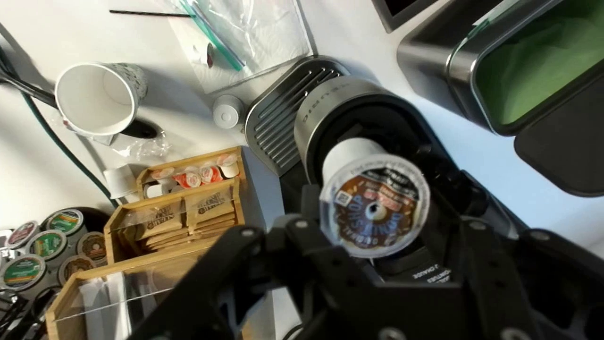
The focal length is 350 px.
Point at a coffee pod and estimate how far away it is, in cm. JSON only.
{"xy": [376, 190], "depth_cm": 15.1}
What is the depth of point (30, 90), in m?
0.486
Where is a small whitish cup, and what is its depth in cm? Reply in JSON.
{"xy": [120, 178], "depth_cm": 55.4}
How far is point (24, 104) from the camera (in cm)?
51.9
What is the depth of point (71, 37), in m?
0.493
